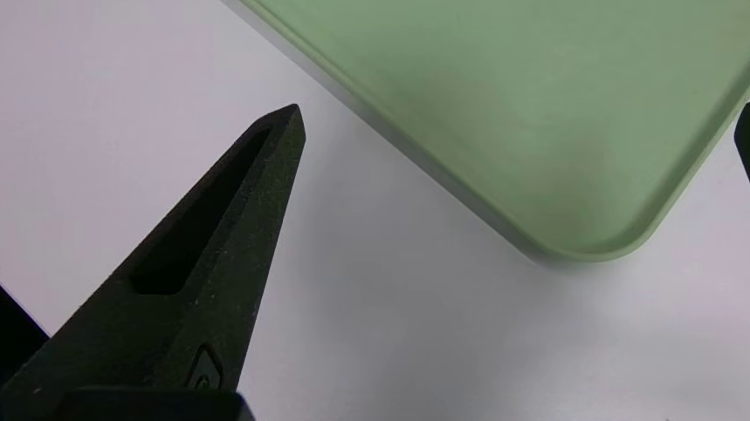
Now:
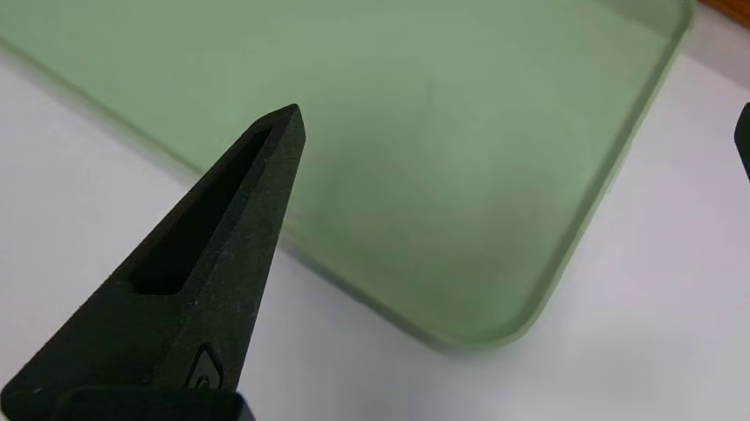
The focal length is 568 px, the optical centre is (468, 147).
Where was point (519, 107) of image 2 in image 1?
[645, 14]
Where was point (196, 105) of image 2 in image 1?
out of view
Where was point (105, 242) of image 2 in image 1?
[200, 101]
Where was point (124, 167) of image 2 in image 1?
[224, 28]
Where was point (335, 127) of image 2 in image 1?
[445, 12]
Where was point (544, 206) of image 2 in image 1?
[664, 122]
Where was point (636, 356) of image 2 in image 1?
out of view
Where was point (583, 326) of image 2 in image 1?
[696, 255]
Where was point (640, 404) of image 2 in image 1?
out of view
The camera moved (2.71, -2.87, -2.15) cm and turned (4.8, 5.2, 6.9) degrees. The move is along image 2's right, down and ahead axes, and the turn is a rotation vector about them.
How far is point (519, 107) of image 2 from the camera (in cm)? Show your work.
Same point in image 1: (645, 14)
Lens distortion: small
Corrected for the turn = (645, 14) rotated by (-4.8, -5.2, -6.9) degrees = (574, 49)
Disparity in y = 49 - 107 = -58 px
Pixels from centre = 49 - 147 = -98 px
Depth = (focal length * move down - pixels from centre * move ahead) / disparity = (568 * (-2.87) - (-98) * (-2.15)) / (-58) = (-1630.16 - 210.7) / (-58) = -1840.86 / (-58) = 31.7 cm
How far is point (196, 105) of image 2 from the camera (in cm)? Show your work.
Same point in image 1: out of view, so can't triangulate
Depth ~ 29.4 cm
